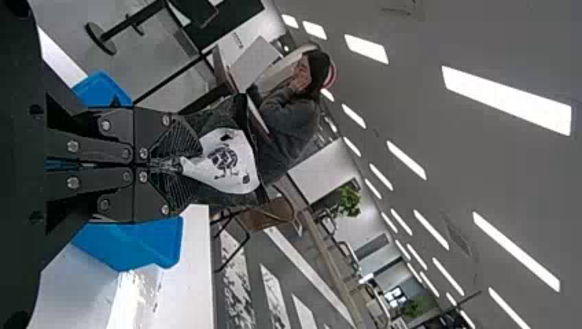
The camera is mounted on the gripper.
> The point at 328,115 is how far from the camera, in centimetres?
Approximately 818 cm.
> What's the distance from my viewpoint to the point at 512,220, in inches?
Approximately 132 in.
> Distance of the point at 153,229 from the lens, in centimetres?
Approximately 47 cm.
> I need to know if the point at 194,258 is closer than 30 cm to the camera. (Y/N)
N.
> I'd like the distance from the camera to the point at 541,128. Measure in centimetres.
Approximately 236 cm.
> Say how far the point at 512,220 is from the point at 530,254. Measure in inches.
Approximately 17 in.
